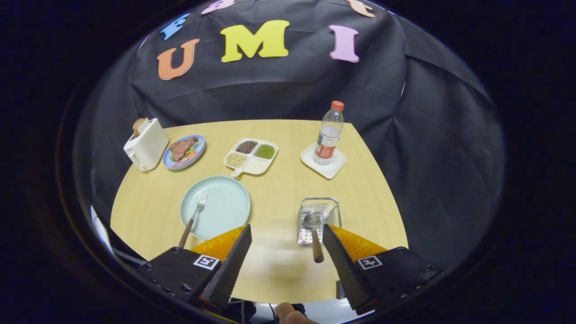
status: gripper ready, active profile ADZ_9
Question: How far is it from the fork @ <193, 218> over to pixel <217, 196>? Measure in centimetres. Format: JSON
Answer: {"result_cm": 10.4}

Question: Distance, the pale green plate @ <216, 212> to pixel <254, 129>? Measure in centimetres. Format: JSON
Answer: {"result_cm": 44.5}

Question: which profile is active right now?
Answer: the active profile is ADZ_9.

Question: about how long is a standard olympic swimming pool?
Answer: an olympic swimming pool is 50 meters long.

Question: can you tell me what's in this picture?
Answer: it's a wide-angle view of a gripper over a light wooden table set with plates, food, a bottle and a toaster, with colorful letters on a black cloth behind.

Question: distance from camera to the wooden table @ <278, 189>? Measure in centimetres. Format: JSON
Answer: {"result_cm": 39.7}

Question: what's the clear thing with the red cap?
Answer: it's a plastic bottle.

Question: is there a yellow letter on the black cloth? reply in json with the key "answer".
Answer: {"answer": "yes"}

